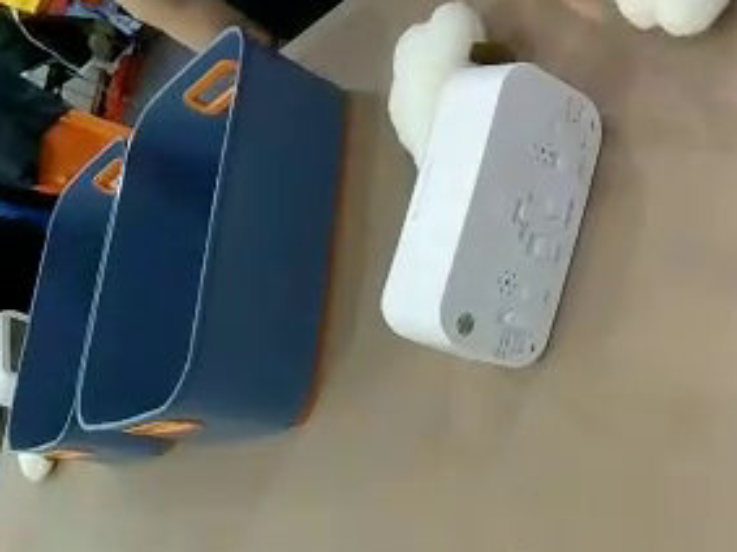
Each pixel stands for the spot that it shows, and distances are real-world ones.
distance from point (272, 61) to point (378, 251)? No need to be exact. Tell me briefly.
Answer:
Close to 6 inches.
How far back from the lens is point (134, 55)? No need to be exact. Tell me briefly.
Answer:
It's about 170 inches away.
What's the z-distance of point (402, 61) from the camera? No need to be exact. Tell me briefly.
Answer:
22 inches.
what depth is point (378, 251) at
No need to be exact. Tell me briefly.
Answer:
Close to 23 inches.
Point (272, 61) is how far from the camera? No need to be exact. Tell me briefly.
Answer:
Looks like 25 inches.
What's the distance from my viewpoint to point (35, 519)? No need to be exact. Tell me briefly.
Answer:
I'd estimate 39 inches.
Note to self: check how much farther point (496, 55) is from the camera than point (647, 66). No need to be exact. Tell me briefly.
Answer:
About 3 inches further away.
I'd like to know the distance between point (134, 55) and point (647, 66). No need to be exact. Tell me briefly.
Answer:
Roughly 164 inches.
